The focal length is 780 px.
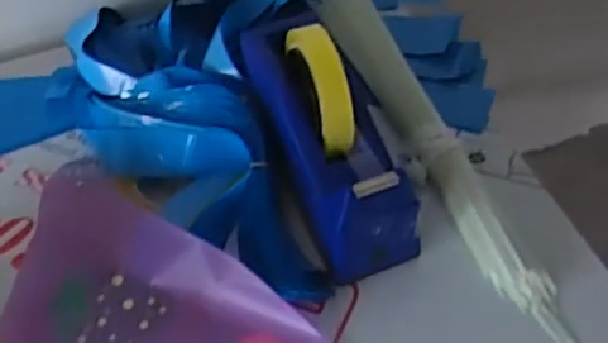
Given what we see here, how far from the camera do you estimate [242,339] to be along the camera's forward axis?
557 mm

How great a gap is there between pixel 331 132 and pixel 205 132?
11.8 centimetres

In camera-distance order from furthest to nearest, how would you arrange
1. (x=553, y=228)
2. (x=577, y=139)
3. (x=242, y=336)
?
(x=577, y=139) → (x=553, y=228) → (x=242, y=336)

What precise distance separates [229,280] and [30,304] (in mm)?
150

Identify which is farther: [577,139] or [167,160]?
[577,139]

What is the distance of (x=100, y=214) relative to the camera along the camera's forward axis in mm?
616

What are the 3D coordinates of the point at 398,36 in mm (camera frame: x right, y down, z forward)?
(93, -133, 766)

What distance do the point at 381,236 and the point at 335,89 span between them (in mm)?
111

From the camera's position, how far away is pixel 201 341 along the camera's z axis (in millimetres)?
564

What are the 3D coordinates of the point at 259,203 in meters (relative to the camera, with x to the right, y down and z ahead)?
(-0.034, 0.024, 0.592)

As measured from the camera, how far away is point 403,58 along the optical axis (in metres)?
0.725

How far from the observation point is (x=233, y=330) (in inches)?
22.16

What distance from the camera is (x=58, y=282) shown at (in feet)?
1.931

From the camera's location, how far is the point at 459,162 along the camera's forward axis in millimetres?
636

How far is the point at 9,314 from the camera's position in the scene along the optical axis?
569 millimetres

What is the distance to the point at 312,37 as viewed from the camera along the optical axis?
0.578 m

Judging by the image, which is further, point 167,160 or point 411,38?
point 411,38

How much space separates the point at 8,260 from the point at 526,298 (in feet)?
1.325

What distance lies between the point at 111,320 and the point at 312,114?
0.704 feet

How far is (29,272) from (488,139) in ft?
1.300

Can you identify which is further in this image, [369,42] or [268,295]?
[369,42]

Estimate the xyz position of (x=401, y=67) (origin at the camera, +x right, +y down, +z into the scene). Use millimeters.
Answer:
(90, -96, 719)

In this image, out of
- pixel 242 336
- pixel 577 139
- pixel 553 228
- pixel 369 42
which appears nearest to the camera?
pixel 242 336
